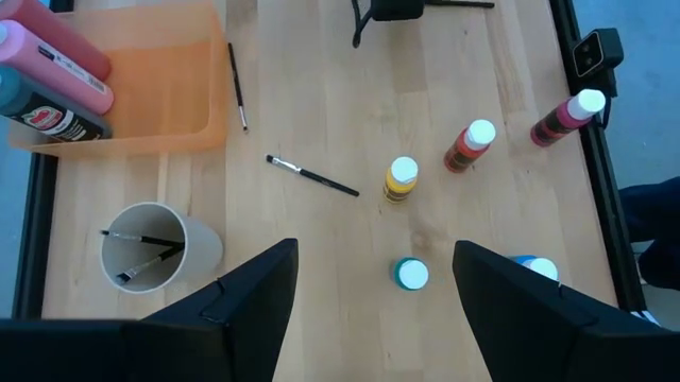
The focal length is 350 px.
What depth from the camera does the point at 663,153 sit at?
1.259 meters

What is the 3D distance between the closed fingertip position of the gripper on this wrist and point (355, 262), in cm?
32.5

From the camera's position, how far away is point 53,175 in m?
0.468

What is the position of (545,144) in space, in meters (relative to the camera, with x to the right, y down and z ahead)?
(0.261, -0.064, 0.439)

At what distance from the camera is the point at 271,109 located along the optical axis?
0.476m

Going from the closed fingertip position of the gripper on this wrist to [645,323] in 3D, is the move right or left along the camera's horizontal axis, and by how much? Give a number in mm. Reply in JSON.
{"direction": "right", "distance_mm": 43}

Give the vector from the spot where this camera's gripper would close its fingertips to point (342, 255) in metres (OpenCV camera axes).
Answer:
(-0.011, 0.057, 0.321)

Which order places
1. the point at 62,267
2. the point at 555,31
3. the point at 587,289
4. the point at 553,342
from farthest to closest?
the point at 555,31 → the point at 62,267 → the point at 587,289 → the point at 553,342

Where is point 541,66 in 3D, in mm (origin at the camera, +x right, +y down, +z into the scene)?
(274, -177, 470)

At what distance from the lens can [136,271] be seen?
337mm

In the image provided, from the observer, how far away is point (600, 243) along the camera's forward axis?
0.419 m

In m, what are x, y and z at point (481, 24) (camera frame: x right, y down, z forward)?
(0.198, -0.243, 0.487)

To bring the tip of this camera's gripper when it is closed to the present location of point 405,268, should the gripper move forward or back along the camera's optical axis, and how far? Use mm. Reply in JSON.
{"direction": "forward", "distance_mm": 219}

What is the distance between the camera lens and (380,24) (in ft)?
1.625

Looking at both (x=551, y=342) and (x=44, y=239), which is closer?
(x=551, y=342)

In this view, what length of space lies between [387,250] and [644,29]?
1.657 metres

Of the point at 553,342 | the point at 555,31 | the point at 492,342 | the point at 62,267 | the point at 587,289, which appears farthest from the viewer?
the point at 555,31

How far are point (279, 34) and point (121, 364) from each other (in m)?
0.533

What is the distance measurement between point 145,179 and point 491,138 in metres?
0.437

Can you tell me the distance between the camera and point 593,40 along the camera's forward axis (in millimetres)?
421

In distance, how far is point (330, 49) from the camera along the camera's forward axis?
0.491 m

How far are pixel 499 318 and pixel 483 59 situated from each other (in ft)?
1.570

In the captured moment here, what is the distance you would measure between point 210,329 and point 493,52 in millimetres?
531

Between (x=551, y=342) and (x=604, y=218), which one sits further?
(x=604, y=218)

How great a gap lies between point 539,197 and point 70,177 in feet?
2.056

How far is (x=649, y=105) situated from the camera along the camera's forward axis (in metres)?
1.299

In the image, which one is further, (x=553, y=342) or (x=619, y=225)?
(x=619, y=225)
